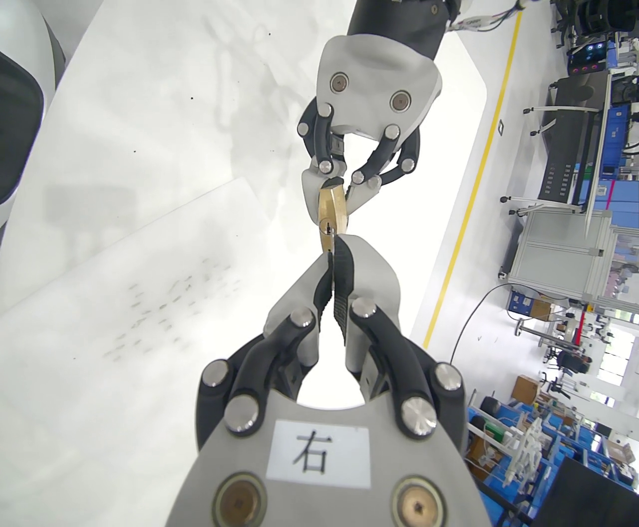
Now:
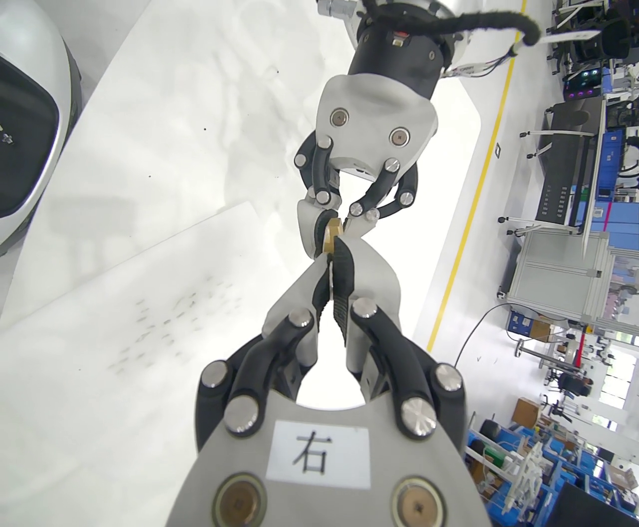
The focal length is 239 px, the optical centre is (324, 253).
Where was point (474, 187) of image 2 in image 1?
[476, 166]
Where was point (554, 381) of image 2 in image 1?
[553, 359]
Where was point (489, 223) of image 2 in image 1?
[491, 203]
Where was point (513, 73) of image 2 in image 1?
[516, 46]
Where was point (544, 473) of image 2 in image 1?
[544, 448]
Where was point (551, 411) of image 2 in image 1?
[550, 388]
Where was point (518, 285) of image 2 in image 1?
[520, 265]
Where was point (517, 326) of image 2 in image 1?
[518, 305]
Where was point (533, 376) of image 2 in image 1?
[533, 354]
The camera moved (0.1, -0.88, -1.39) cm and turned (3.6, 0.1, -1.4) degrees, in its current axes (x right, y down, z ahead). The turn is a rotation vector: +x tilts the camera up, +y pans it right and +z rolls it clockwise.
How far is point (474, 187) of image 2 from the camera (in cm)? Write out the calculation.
Match in image 1: (476, 166)
Lens distortion: small
Without the rotation = (476, 166) rotated by (-3.6, -0.1, 1.4) degrees = (474, 186)
Shift in y = 186 - 187 = -1 px, too small to triangulate
Estimated depth: about 207.7 cm
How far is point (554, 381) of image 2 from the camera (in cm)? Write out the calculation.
Match in image 1: (553, 359)
Lens distortion: too large to triangulate
Estimated depth: about 517.5 cm
